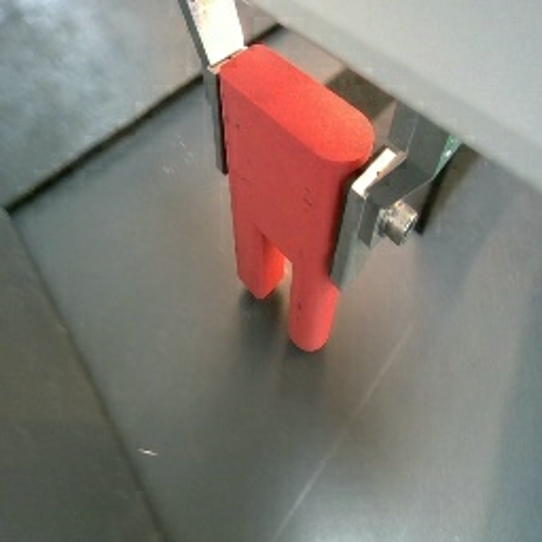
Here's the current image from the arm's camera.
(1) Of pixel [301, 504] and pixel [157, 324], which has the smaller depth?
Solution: pixel [301, 504]
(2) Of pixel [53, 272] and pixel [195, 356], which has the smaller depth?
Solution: pixel [195, 356]
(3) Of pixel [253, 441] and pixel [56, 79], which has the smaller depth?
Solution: pixel [253, 441]
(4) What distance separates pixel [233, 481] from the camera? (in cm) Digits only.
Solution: 16.6
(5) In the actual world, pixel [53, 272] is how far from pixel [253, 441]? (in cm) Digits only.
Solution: 16.3
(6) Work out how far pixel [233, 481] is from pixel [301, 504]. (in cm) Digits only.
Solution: 3.4
